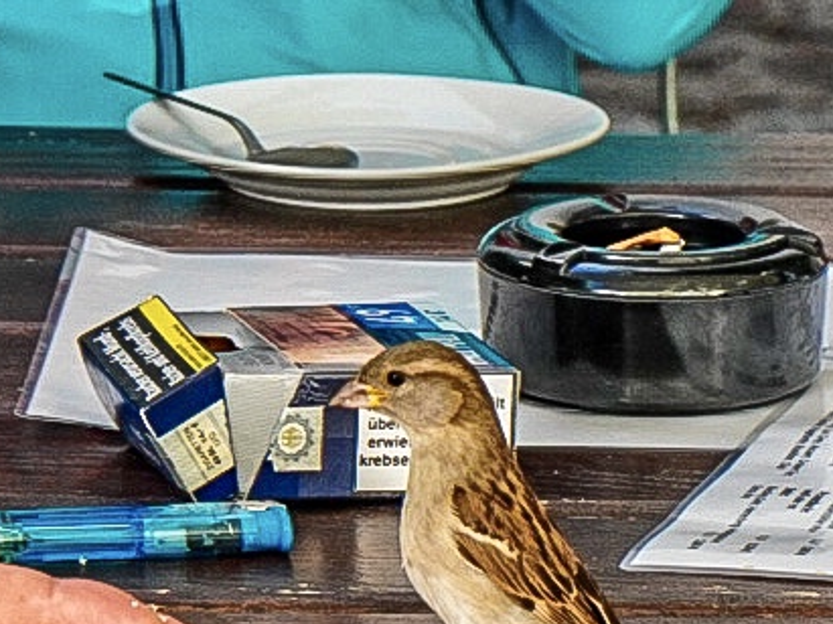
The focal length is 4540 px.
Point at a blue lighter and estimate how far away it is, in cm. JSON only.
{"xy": [136, 531], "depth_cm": 113.4}
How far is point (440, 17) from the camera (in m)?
1.636
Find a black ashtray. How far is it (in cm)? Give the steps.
Pixel: (653, 304)
Edge pixels: (485, 290), (823, 313)
Span in pixels = √((823 − 485)² + (313 − 290)²) = 339 px
True span ≈ 9.1 cm
Depth = focal length × true span / span in pixels = 4540 × 9.1 / 339 = 121.9 cm
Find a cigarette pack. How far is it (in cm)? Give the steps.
Pixel: (268, 394)
Edge pixels: (100, 394), (515, 398)
Span in pixels = √((515 − 100)² + (398 − 394)²) = 415 px
True span ≈ 10.6 cm
Depth = focal length × true span / span in pixels = 4540 × 10.6 / 415 = 116.0 cm
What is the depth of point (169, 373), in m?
1.165
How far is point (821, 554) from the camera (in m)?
1.132
